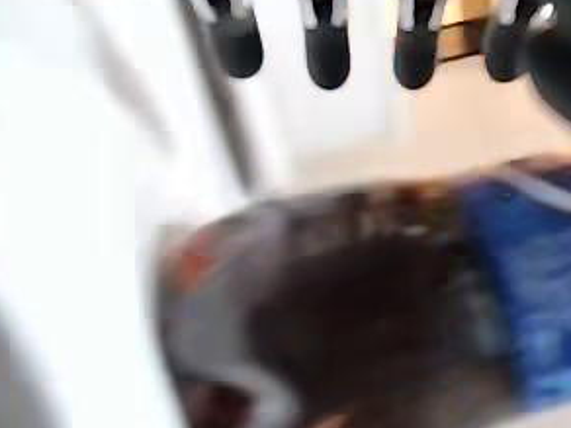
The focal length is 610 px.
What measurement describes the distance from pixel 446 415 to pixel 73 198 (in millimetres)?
93

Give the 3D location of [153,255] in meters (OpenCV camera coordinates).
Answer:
(-0.034, 0.011, 0.171)

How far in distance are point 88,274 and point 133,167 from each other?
5.1 cm

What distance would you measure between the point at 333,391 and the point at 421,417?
2.1cm

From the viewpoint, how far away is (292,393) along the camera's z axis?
14.0cm

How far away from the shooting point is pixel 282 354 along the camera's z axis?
0.464 ft

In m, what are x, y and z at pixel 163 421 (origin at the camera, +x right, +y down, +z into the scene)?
(-0.028, 0.048, 0.148)

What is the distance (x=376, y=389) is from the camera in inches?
5.31

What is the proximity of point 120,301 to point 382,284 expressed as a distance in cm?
5.8

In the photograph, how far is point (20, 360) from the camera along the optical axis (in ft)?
0.34

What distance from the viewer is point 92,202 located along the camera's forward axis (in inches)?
5.72

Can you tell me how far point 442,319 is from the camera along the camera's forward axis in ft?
0.44

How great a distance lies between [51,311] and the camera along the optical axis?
4.55 inches

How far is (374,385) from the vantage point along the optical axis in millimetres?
135

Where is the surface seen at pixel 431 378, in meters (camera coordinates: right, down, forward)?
(0.032, 0.037, 0.133)

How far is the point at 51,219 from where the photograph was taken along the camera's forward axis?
0.409 ft

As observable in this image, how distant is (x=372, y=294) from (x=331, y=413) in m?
0.03
